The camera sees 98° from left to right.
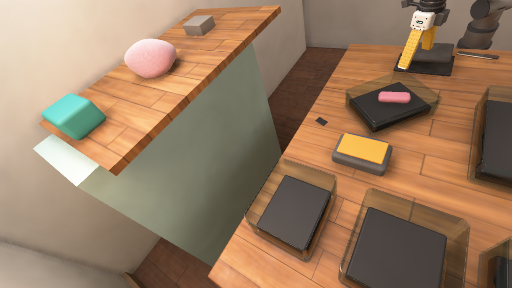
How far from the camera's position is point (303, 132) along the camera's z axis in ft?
3.21

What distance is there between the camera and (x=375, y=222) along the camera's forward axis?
2.082 feet

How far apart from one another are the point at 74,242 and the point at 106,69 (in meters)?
0.90

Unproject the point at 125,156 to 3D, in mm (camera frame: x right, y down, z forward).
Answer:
(-371, 36, 641)

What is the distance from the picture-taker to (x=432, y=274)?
0.53 meters

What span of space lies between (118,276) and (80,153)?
108.6cm

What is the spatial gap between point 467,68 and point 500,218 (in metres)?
0.70

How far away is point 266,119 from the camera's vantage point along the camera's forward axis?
145.5 centimetres

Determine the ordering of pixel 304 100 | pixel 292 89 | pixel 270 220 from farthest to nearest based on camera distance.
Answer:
1. pixel 292 89
2. pixel 304 100
3. pixel 270 220

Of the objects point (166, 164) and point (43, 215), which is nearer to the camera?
point (166, 164)

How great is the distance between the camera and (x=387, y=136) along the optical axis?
0.86 metres

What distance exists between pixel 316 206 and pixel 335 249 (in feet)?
0.43

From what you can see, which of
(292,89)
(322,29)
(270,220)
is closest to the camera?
(270,220)

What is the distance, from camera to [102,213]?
124.4 cm

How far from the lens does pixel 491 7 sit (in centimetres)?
104.7

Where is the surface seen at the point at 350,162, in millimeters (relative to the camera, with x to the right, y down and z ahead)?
(330, 65, 787)

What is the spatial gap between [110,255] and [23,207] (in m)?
0.58

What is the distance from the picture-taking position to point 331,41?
263.4cm

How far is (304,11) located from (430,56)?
1926mm

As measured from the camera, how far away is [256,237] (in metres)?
0.74

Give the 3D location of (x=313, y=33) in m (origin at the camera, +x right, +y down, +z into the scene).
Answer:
(0.683, -1.312, 2.677)

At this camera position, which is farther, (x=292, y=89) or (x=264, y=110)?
(x=292, y=89)

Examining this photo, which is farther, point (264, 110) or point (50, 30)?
point (264, 110)
